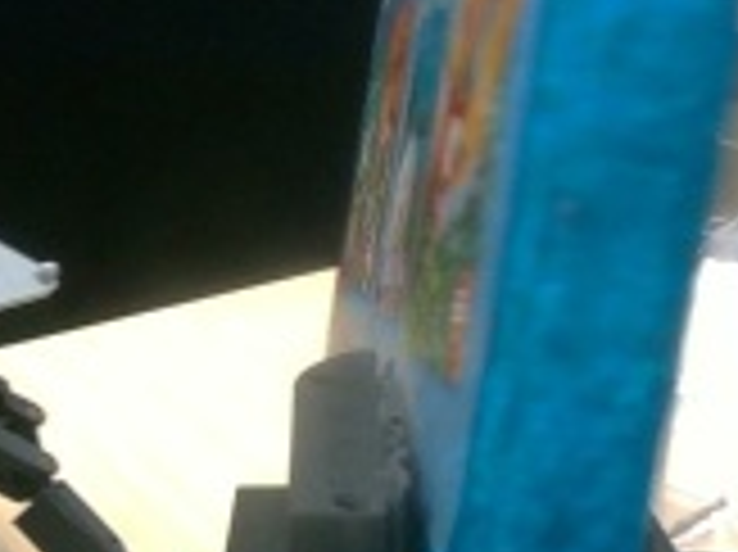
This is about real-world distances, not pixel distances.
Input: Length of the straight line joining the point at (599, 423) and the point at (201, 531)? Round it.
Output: 35 centimeters
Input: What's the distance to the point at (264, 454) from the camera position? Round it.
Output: 44 centimeters
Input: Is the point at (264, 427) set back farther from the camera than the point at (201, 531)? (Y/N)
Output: Y
